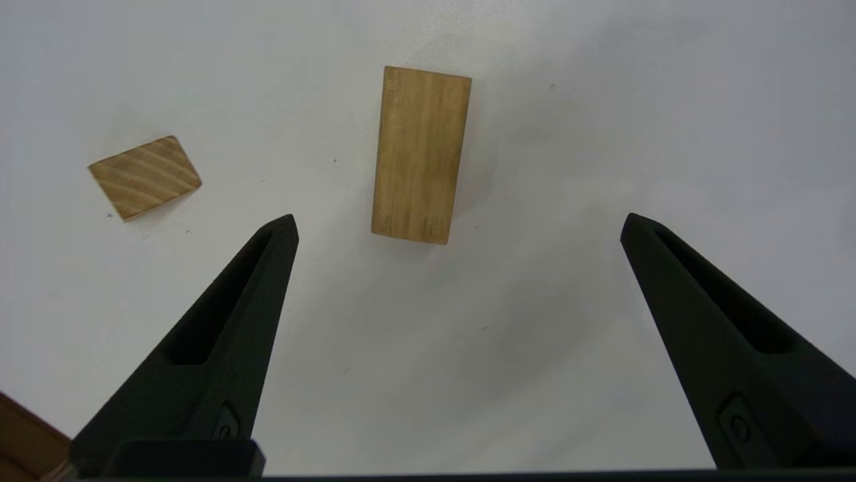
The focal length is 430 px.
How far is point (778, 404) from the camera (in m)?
0.066
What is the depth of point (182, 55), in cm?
17.4
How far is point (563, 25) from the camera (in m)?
0.157
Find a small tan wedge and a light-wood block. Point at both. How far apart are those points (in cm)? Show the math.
Small tan wedge: pixel (145, 177), depth ≈ 18.1 cm
Light-wood block: pixel (422, 156), depth ≈ 15.0 cm
Offset in the image plane ≈ 11.8 cm
Depth offset = 18.1 − 15.0 = 3.1 cm
Total distance = √(offset in the image plane² + depth offset²) = √(11.8² + 3.1²) = 12.2 cm
